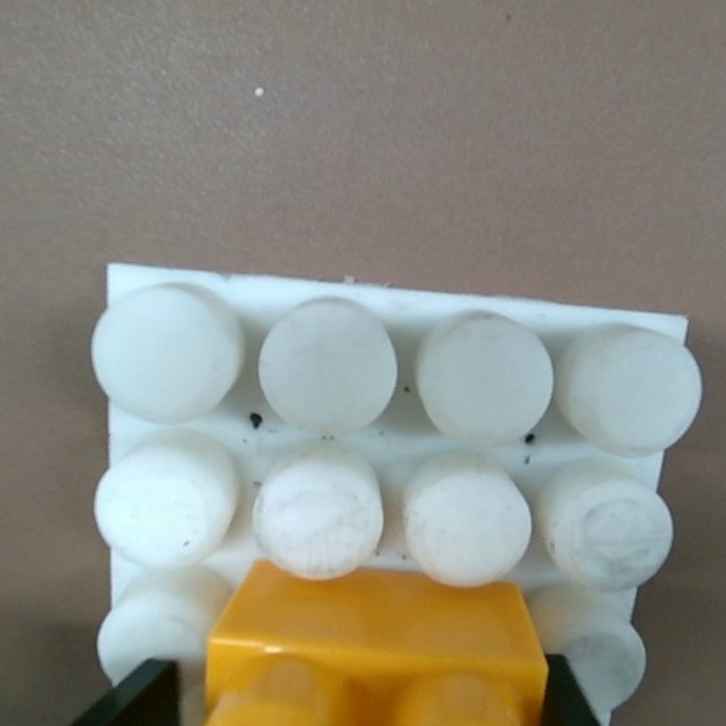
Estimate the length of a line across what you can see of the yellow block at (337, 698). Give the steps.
Physical span ≈ 6.4 cm
Edge pixels: (206, 694), (544, 705)
Apparent span = √((544 − 206)² + (705 − 694)²) = 338 px
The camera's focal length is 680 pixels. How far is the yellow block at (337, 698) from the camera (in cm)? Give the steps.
Depth = focal length × physical span ÷ apparent span = 680 × 6.4 ÷ 338 = 12.9 cm
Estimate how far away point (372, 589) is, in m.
0.148
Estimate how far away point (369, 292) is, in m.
0.151
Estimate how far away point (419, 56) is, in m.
0.142
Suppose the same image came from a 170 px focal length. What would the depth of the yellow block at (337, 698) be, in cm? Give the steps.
Depth = focal length × physical span ÷ apparent span = 170 × 6.4 ÷ 338 = 3.2 cm
